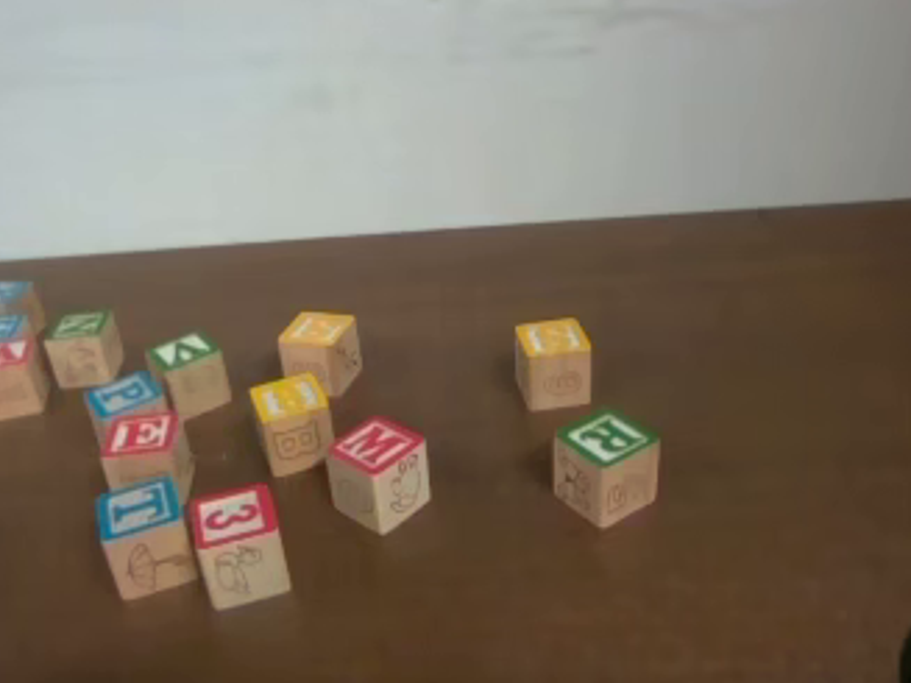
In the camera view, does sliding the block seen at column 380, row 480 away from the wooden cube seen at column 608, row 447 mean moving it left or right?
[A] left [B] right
A

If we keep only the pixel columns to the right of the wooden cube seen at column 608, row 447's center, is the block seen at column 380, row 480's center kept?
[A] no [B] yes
A

